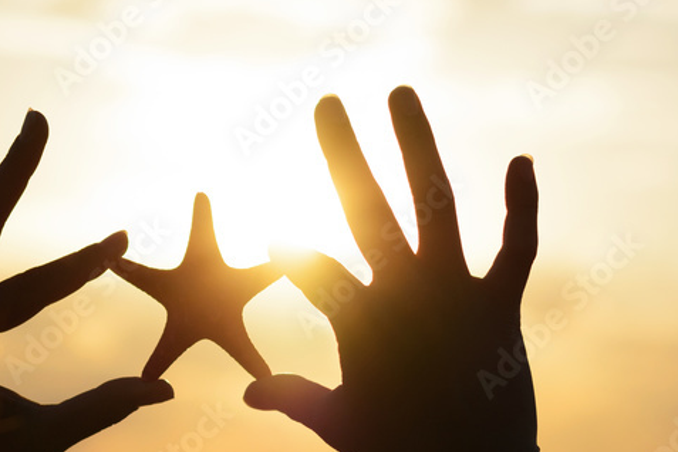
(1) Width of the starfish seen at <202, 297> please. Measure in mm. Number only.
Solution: 80
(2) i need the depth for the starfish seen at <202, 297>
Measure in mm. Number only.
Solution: 641
